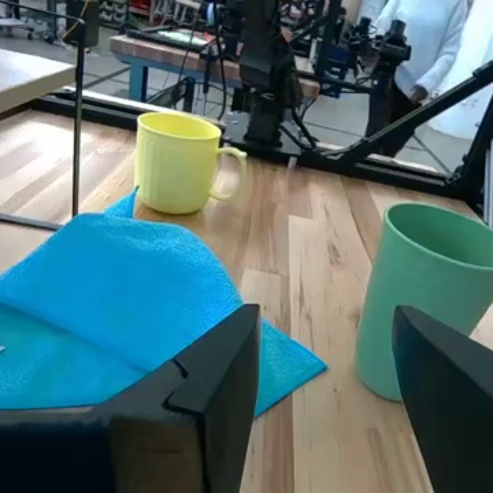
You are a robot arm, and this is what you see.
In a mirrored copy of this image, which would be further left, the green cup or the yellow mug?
The green cup.
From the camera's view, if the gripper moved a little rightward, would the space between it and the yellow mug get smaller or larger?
Larger.
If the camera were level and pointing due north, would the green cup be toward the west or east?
East.
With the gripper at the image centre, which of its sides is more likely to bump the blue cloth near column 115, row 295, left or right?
Left.
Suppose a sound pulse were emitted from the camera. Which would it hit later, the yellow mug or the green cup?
The yellow mug.
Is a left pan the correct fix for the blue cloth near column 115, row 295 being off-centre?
Yes.
